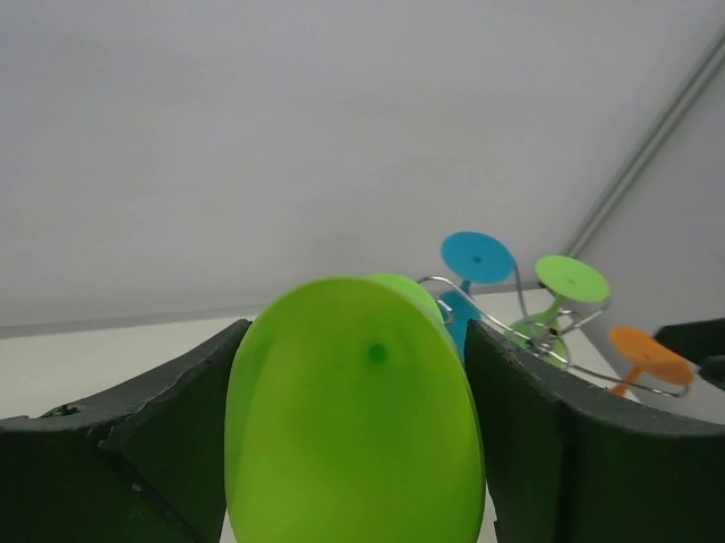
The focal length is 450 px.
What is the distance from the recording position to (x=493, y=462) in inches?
4.60

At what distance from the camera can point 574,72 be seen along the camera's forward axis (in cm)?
67.0

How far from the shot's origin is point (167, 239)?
630 mm

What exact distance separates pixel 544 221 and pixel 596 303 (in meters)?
0.234

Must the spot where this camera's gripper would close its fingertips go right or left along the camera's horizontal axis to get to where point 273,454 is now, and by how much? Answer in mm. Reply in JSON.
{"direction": "left", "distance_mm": 23}

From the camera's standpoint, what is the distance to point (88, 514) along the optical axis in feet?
0.207

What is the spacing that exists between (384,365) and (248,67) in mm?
496

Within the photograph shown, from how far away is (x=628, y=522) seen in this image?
0.062 metres

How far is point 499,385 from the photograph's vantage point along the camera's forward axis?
0.112m

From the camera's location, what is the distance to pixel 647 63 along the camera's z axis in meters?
0.704

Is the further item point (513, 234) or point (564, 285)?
point (513, 234)

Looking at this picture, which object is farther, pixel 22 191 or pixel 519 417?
pixel 22 191

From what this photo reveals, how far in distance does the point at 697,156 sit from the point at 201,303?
34.82 inches

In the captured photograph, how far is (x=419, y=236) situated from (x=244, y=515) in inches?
28.62

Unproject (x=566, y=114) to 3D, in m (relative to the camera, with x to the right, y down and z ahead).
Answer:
(0.335, -0.265, 0.723)

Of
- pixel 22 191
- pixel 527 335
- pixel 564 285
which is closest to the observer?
pixel 527 335

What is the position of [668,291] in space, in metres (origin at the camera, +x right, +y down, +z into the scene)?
(0.565, 0.028, 0.812)

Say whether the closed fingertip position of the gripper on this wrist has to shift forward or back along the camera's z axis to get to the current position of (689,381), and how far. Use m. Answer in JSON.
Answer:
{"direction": "forward", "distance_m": 0.226}

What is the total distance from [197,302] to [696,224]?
866 mm

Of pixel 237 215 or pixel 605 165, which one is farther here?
pixel 605 165

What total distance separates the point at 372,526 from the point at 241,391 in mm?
45

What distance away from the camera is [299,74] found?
1.746ft

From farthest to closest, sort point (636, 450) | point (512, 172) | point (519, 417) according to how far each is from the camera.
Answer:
point (512, 172) > point (519, 417) > point (636, 450)

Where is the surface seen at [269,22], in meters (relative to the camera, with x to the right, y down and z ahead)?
(-0.103, -0.278, 0.482)

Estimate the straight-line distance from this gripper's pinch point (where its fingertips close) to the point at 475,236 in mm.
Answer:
346

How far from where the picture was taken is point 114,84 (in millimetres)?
472

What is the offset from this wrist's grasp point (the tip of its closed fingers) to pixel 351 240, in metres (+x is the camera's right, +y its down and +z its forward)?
(-0.019, -0.079, 0.607)
